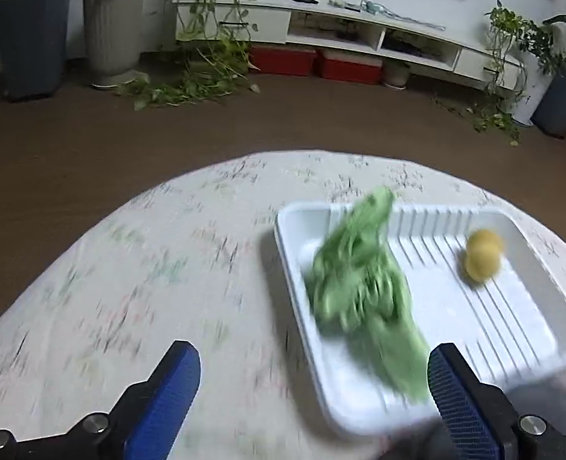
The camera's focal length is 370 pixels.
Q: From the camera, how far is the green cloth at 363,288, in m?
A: 0.24 meters
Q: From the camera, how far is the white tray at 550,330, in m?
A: 0.29 meters
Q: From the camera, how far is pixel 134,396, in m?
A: 0.08 meters
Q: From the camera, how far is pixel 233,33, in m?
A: 1.46 meters
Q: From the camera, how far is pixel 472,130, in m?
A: 1.77 meters
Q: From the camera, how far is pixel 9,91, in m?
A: 1.33 meters
